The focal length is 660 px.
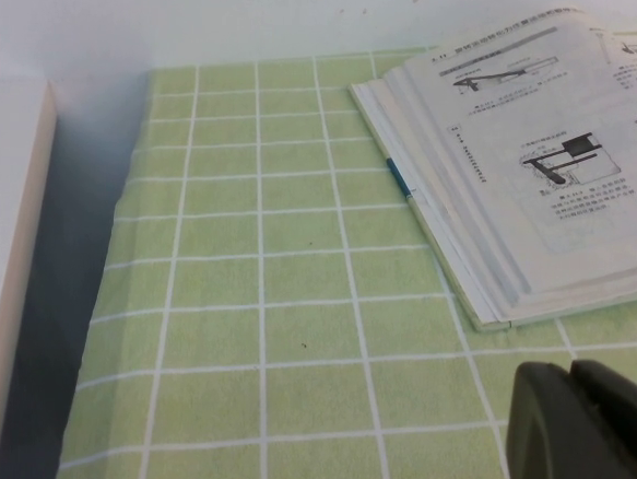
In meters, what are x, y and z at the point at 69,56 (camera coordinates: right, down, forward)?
(-0.210, -0.154, 0.556)

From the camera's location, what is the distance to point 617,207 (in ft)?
1.218

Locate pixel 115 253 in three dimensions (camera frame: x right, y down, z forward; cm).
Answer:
(-11.8, 0.8, 38.0)

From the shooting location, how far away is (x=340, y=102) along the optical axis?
1.716ft

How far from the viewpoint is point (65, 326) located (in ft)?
2.507

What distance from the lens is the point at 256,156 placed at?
0.460 meters

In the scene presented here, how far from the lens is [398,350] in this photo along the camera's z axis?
0.321 meters

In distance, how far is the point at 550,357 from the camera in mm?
318

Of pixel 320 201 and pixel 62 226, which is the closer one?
pixel 320 201

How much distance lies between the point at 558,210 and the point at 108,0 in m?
0.381

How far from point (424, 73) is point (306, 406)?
0.321 metres

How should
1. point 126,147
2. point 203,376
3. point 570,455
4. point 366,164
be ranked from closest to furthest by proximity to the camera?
1. point 570,455
2. point 203,376
3. point 366,164
4. point 126,147

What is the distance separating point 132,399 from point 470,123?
11.60 inches

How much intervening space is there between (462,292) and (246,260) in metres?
0.120

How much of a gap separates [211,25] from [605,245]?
0.364 metres

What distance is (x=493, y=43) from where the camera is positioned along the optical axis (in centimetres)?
52.3

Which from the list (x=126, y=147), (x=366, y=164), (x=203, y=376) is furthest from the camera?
(x=126, y=147)

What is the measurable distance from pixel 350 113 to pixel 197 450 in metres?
0.306

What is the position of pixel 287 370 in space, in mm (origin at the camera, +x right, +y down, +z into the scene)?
(-14, 62, 311)

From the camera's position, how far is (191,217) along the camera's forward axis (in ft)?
1.330

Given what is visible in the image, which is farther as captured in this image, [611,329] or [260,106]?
[260,106]

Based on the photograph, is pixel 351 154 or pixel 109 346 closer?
pixel 109 346

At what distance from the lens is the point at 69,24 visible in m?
0.538
